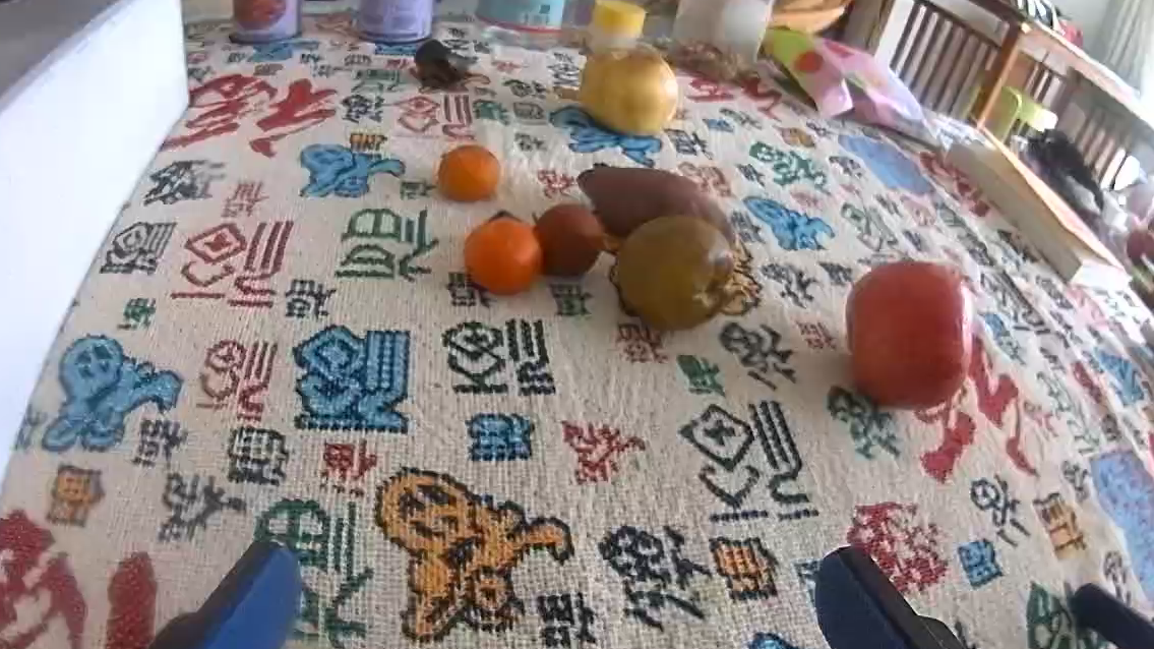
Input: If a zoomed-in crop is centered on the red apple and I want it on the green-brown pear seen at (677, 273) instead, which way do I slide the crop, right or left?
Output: left
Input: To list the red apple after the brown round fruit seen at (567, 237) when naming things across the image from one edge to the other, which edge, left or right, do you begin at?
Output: left
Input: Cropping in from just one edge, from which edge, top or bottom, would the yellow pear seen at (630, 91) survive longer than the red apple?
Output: bottom
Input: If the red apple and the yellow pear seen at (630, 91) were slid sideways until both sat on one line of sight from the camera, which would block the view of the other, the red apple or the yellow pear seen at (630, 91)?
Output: the red apple
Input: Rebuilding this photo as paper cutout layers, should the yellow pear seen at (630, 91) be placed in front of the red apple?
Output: no
